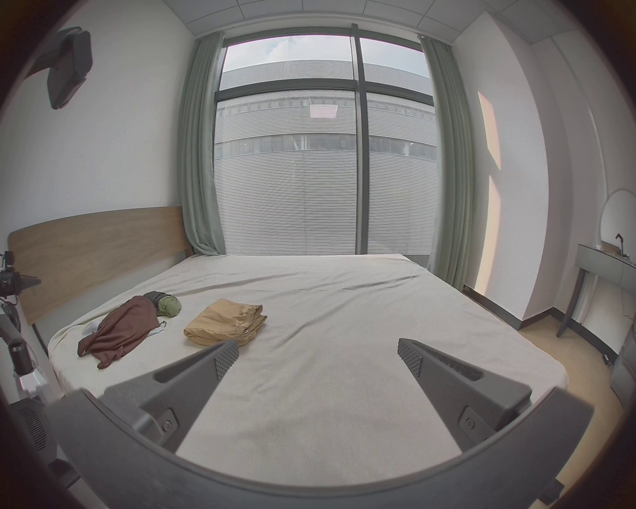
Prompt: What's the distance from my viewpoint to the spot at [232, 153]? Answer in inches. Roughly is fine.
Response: 54

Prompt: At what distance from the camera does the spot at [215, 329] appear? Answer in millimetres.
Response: 462

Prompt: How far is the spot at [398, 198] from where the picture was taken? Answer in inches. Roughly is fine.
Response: 56

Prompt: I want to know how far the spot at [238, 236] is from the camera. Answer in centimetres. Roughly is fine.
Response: 155

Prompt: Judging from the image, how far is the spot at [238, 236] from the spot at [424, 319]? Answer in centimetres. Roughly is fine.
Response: 158

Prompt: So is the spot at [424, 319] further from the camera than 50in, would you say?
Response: Nope.

